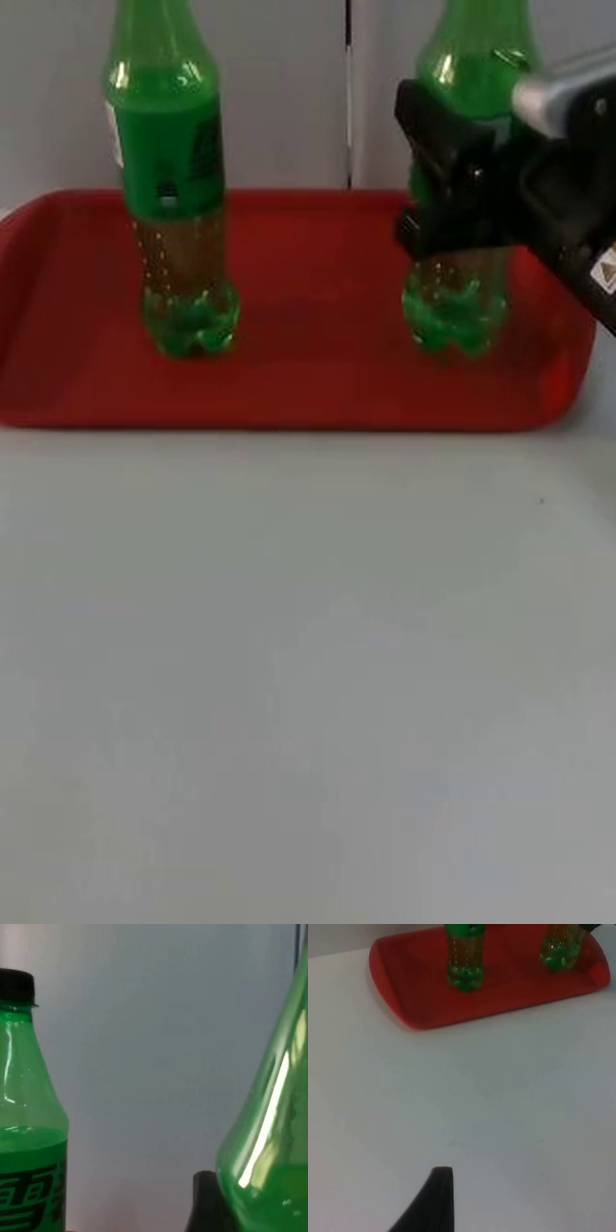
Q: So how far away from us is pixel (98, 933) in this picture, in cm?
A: 36.5 cm
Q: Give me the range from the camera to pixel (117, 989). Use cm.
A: 35.5 cm
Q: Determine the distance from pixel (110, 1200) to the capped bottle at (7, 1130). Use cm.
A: 20.6 cm
